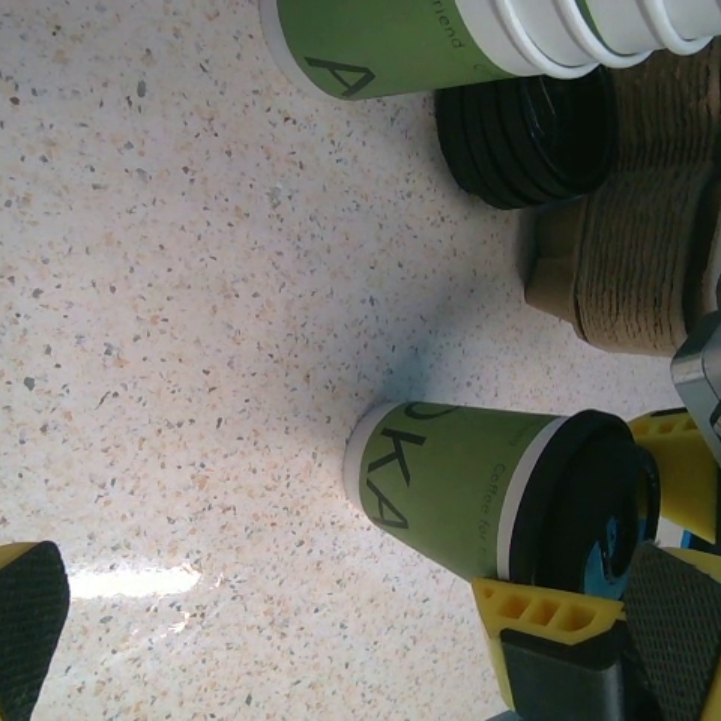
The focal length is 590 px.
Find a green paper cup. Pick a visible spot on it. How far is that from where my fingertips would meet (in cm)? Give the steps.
Where the fingertips would meet: at (345, 574), depth ≈ 9.3 cm
Green paper cup: at (503, 494), depth ≈ 20.8 cm
Forward = object depth − fingertip depth = 20.8 − 9.3 = 11.5 cm
Right of the fingertips ≈ 5.8 cm
Down from the fingertips ≈ 1.4 cm
Straight-line distance = √(forward² + right² + down²) = √(11.5² + 5.8² + 1.4²) = 13.0 cm
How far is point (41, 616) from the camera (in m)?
0.09
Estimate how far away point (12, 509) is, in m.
0.19
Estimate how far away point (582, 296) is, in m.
0.33
